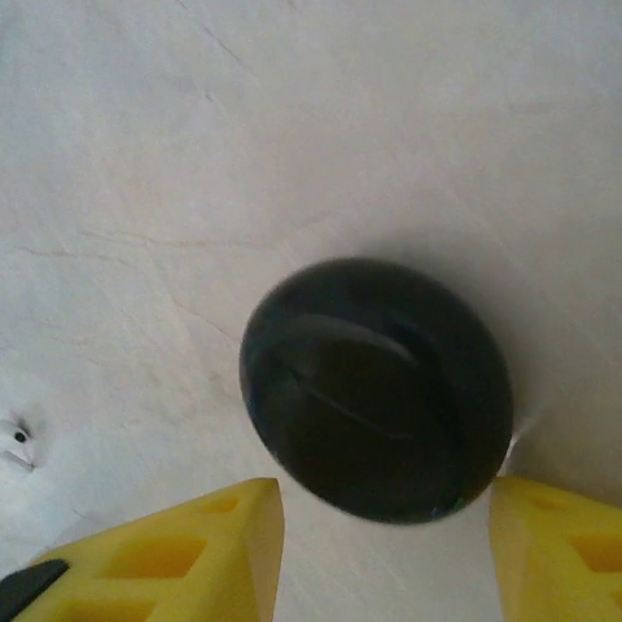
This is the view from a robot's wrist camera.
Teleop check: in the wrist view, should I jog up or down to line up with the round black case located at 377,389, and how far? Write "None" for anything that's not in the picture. The vertical component of the round black case located at 377,389's offset from the gripper axis, in the wrist image, is 2.8 cm up.
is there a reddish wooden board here nope
